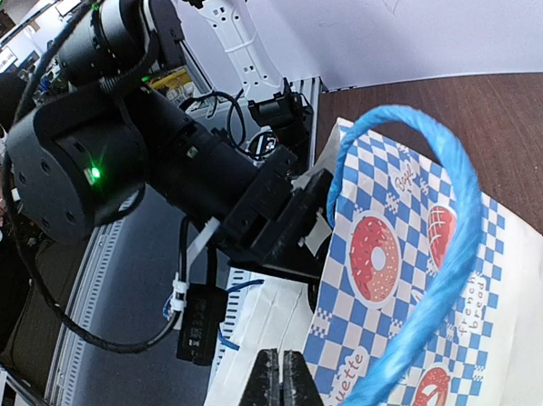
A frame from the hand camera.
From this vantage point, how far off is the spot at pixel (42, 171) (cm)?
11.5 centimetres

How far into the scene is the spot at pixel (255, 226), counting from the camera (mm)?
171 millimetres

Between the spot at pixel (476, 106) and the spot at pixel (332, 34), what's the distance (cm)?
34.9 centimetres

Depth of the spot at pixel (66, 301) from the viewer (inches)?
24.7 inches

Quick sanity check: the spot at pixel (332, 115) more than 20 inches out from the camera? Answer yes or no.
yes

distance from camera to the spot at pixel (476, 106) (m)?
0.504 metres

